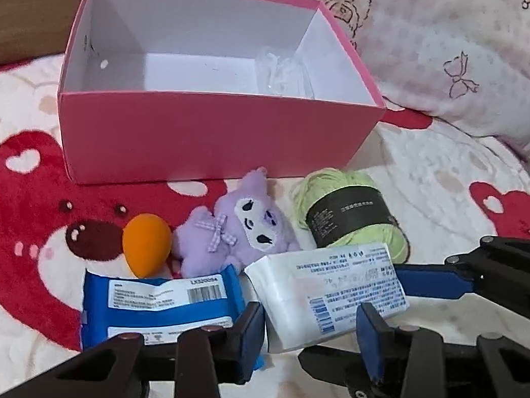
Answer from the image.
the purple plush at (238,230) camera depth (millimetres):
301
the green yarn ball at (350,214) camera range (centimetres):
31.1
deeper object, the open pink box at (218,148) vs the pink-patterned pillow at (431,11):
pink-patterned pillow
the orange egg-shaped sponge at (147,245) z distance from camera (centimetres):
26.3
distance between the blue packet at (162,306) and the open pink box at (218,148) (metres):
0.141
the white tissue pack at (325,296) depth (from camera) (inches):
6.1
